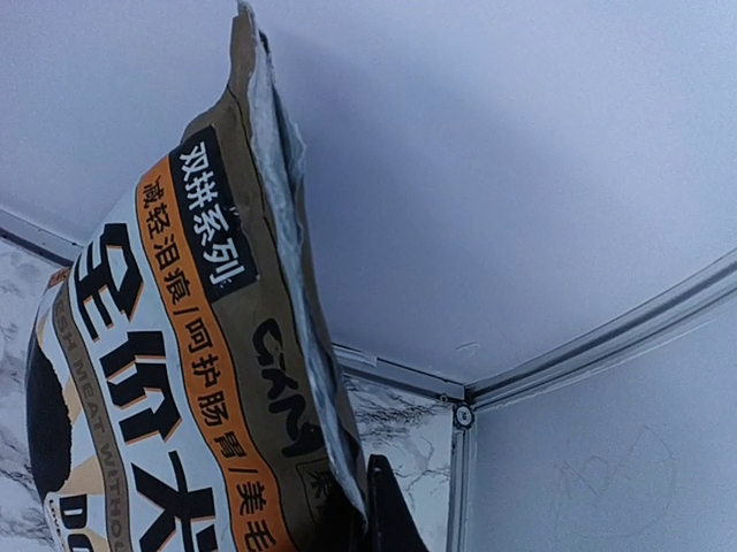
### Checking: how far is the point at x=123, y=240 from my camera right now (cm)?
12.9

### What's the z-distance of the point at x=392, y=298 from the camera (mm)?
367

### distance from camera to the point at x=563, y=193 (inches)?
9.7

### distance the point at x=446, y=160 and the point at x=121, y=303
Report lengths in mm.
198

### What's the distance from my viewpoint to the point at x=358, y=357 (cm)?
45.1

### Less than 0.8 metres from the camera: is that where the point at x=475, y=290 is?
Yep.

